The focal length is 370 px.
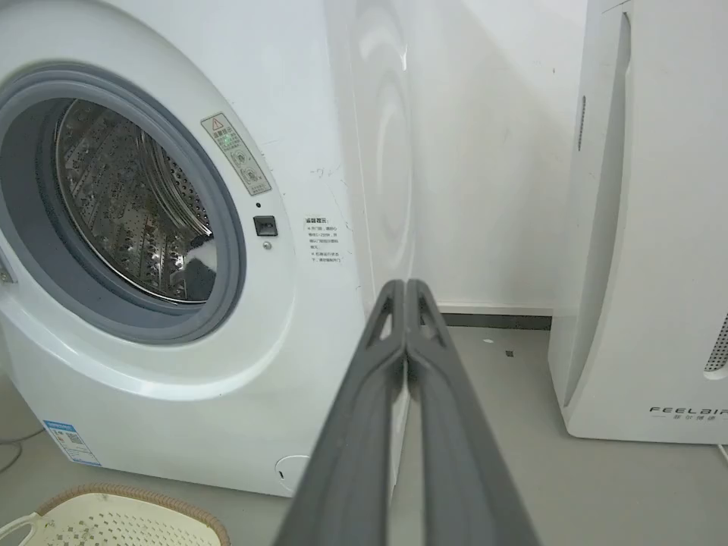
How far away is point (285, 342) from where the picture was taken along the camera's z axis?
0.443 metres

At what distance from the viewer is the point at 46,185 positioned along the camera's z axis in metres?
0.535

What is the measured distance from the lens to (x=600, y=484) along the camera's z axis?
574 millimetres

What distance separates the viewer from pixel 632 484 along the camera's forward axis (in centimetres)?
56.3

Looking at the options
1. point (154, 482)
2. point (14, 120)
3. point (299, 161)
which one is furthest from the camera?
point (154, 482)

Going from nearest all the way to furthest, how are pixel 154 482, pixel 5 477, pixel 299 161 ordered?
pixel 299 161 → pixel 154 482 → pixel 5 477

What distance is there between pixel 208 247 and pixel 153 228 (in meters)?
0.112

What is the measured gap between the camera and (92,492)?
1.734 feet

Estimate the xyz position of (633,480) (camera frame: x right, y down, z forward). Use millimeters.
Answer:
(445, 345, 569)

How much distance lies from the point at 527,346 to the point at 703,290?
0.482 metres

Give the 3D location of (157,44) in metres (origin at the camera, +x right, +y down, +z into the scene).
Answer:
(-0.181, -0.201, 0.336)

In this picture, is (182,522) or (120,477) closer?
(182,522)

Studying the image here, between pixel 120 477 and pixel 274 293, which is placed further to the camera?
pixel 120 477

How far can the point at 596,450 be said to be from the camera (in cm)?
62.9

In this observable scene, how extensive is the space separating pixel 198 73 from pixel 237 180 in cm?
9.8

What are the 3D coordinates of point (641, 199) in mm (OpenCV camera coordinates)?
(336, -89, 419)

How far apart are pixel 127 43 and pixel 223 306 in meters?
0.280

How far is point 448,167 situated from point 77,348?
28.99 inches

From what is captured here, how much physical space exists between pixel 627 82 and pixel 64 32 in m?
0.576

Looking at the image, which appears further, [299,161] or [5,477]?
[5,477]

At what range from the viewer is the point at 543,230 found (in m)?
0.812

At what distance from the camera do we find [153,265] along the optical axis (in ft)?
2.168

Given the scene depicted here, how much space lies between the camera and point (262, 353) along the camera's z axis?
1.597 feet
